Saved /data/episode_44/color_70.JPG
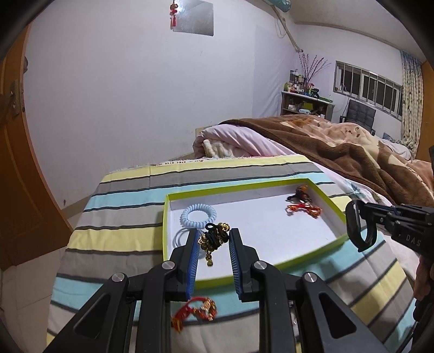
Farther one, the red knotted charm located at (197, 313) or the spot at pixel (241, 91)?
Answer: spot at pixel (241, 91)
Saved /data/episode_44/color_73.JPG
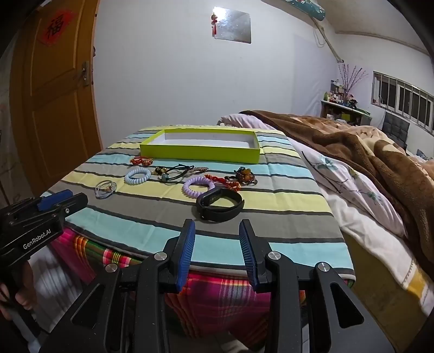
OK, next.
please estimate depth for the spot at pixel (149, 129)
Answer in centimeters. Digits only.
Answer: 63.5
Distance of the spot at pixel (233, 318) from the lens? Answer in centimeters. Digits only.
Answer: 13.0
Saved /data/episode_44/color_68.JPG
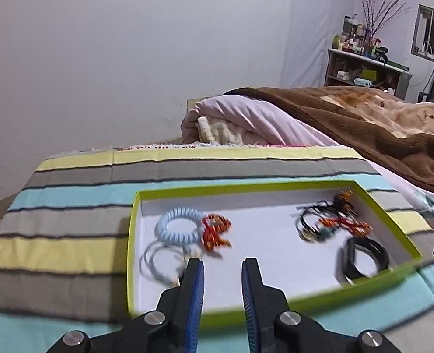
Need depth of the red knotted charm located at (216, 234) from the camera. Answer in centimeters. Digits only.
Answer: 26.5
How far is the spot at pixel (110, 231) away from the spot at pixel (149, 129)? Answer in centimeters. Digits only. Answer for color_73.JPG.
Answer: 55.2
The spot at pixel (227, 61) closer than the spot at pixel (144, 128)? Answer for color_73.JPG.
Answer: No
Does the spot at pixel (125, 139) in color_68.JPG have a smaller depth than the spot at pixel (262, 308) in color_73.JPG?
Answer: No
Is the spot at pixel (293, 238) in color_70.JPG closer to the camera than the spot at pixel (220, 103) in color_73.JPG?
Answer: Yes
